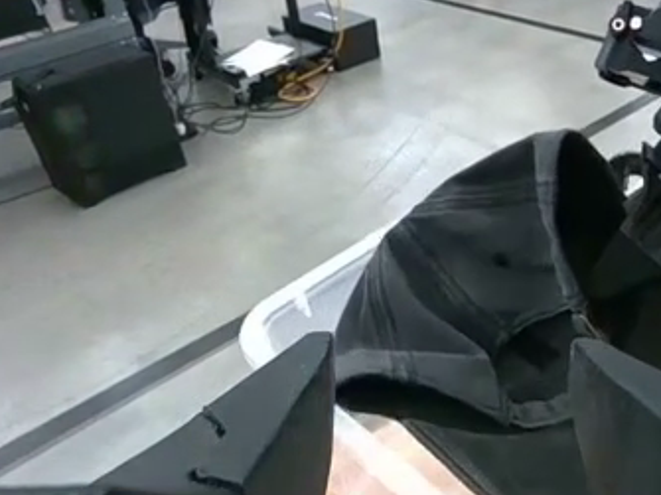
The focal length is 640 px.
Operator: what's the gap in depth from the spot at (298, 399) to the spot at (139, 219)
Reply in plain English.
Robot: It's 8.0 ft deeper.
Operator: Tell me how far into the scene the spot at (243, 77) sits, measured from the camera. Reply in plain English.
Robot: The spot at (243, 77) sits about 10.6 ft away.
Operator: What's the length of the vector from the spot at (97, 125) to the spot at (139, 219)? Reply in plain English.
Robot: Straight line: 1.3 ft.
Operator: what depth is the spot at (271, 200) at
Reply in plain English.
Robot: I'd say 8.2 ft.
Operator: Which sits closer to the camera, the spot at (425, 60) or the spot at (97, 125), in this frame? Reply in plain English.
Robot: The closer one is the spot at (97, 125).
Operator: Give an estimate of the distance between the spot at (425, 60) and the spot at (243, 77). Reply in plain English.
Robot: ~3.3 ft
Operator: What depth does the camera see the spot at (24, 255) at? Reply in plain English.
Robot: Its depth is about 7.9 ft.
